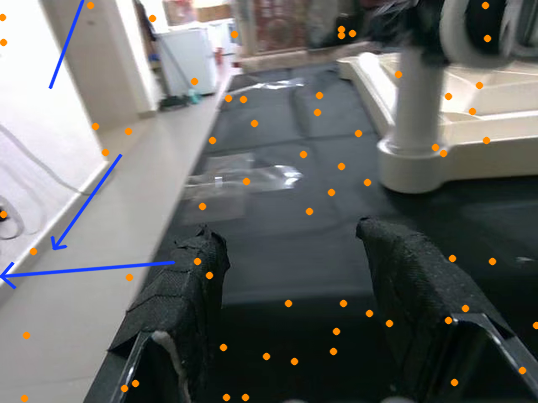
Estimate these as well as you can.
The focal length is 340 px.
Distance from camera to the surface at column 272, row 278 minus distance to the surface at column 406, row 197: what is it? Around -6.4 centimeters
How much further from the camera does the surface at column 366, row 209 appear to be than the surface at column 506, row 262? Around 6.9 centimeters
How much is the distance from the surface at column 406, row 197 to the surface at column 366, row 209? Around 3.9 centimeters
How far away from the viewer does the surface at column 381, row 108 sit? Around 42.3 centimeters
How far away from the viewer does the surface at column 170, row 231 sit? Around 29.4 centimeters
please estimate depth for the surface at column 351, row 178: Around 33.1 centimeters
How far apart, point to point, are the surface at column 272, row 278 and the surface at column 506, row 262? Around 14.6 centimeters
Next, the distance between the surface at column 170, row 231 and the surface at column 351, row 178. Around 17.4 centimeters
